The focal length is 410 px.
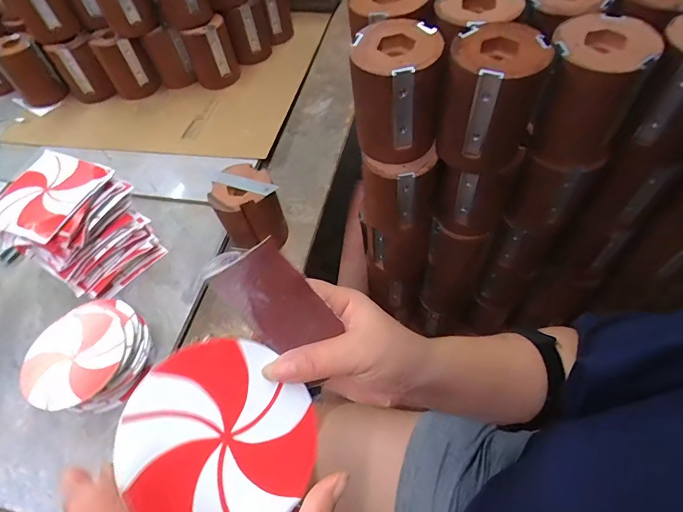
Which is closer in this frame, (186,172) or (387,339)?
(387,339)

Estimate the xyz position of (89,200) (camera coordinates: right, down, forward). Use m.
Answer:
(-0.284, -0.062, 0.469)

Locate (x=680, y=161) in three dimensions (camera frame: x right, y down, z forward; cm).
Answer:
(31.4, -8.7, 37.2)

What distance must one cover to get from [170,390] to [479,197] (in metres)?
0.34

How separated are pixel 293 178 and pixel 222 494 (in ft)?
1.61

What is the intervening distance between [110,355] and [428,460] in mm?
352

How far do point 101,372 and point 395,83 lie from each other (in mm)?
387

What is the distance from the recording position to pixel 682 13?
0.34 metres

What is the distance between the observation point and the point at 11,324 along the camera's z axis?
0.52 m

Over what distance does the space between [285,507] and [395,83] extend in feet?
1.01

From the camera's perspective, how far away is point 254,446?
0.713 ft

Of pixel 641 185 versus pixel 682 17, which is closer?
pixel 682 17

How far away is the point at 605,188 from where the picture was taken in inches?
16.31

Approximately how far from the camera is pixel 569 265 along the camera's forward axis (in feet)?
1.70

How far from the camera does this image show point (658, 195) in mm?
400

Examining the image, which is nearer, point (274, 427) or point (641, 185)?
point (274, 427)

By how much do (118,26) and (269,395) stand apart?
72.0cm

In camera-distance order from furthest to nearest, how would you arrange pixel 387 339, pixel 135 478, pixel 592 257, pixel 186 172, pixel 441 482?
1. pixel 186 172
2. pixel 592 257
3. pixel 441 482
4. pixel 387 339
5. pixel 135 478

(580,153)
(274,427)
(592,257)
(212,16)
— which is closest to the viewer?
(274,427)

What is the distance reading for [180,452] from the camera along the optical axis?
201 mm

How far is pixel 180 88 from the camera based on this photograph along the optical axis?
774mm

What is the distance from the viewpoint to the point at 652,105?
33.3 cm

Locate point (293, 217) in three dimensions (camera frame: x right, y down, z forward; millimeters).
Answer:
(-70, -56, 595)
